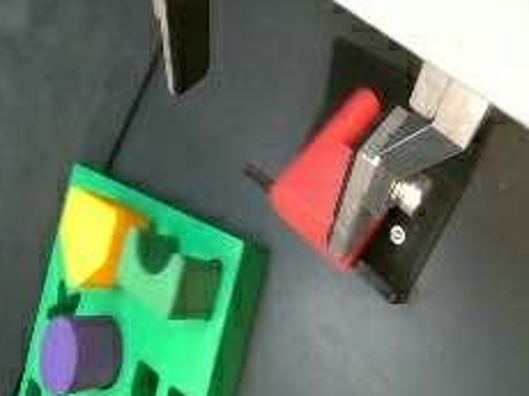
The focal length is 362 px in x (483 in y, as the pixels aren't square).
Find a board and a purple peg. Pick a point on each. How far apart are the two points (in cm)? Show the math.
Board: at (214, 394), depth ≈ 29.7 cm
Purple peg: at (79, 353), depth ≈ 29.4 cm
Offset in the image plane ≈ 11.4 cm
Depth offset = 29.7 − 29.4 = 0.3 cm
Straight-line distance = √(offset in the image plane² + depth offset²) = √(11.4² + 0.3²) = 11.4 cm
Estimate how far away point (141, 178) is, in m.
0.417
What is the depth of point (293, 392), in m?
0.302
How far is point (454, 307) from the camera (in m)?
0.253
